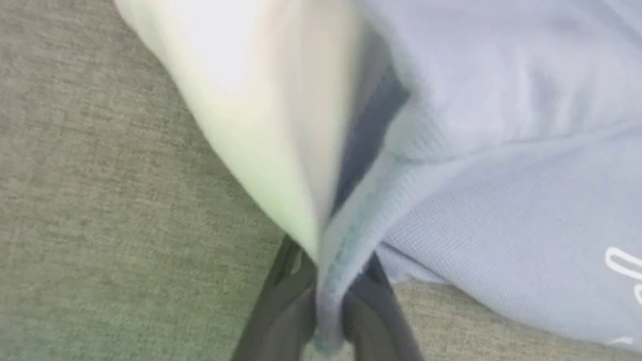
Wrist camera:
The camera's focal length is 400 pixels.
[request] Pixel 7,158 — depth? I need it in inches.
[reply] 3.6
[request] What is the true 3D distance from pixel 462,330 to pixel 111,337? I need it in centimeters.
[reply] 9.6
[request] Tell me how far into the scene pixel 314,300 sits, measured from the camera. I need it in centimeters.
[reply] 8.1
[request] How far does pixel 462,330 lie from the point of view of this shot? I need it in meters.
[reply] 0.116
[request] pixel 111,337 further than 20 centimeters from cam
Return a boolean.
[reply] false
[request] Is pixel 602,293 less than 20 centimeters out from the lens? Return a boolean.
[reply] true
